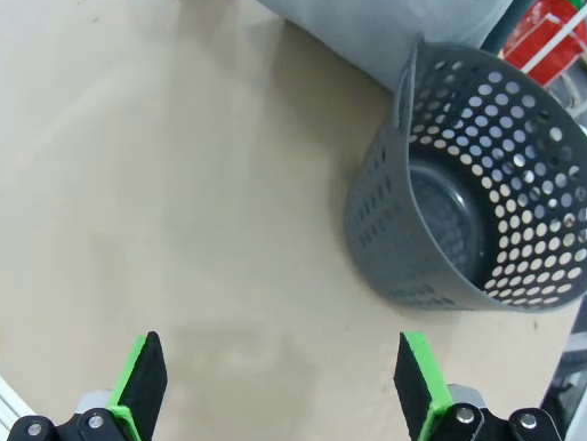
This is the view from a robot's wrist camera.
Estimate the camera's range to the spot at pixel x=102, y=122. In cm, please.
It's roughly 46.0 centimeters from the lens.
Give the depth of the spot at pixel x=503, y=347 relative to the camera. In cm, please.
Estimated at 48.6 centimeters.
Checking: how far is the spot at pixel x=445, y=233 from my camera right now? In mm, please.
Estimated at 507 millimeters.
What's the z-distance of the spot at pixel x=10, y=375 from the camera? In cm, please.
35.3 centimeters.
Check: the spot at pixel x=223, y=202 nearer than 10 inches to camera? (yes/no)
No
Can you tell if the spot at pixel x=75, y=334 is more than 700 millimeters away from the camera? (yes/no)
No
